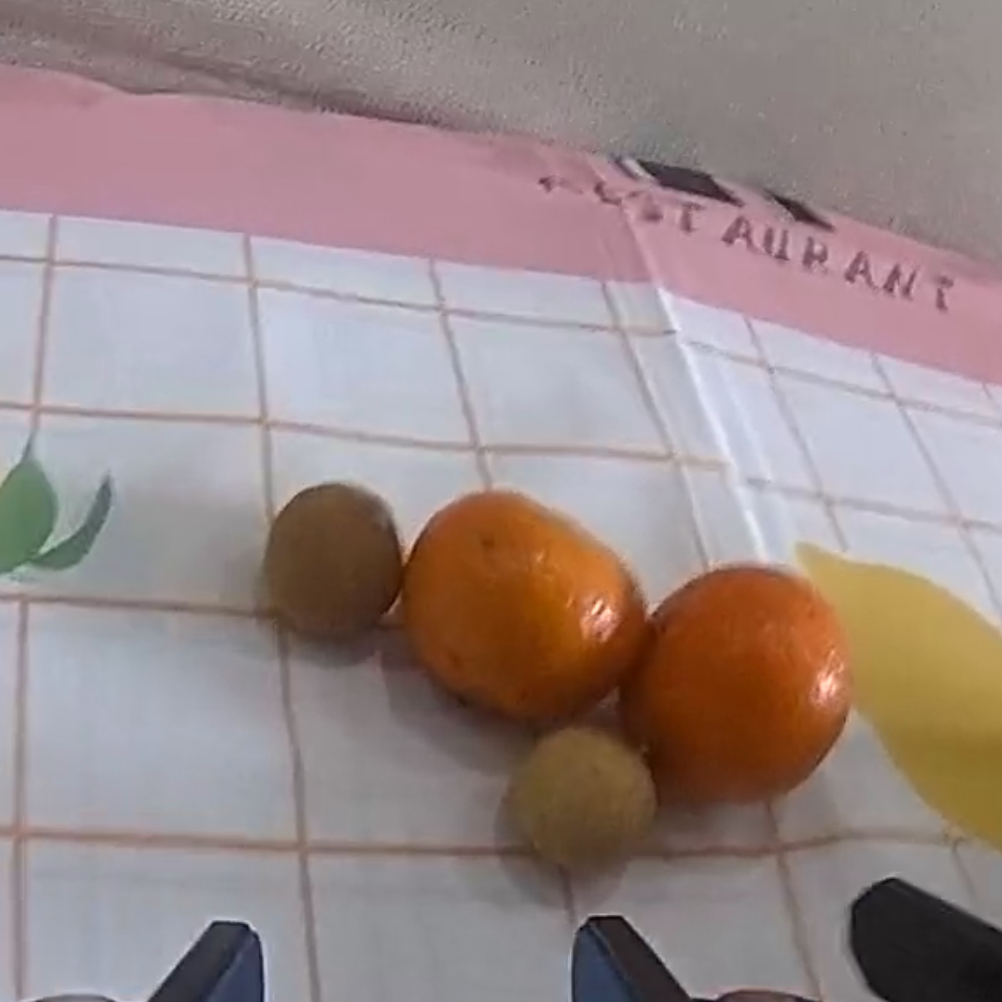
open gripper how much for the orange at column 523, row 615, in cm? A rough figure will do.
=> In reality, the orange at column 523, row 615 is 5cm wide.
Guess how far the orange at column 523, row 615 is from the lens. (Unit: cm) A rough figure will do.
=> The depth at the orange at column 523, row 615 is 23cm.
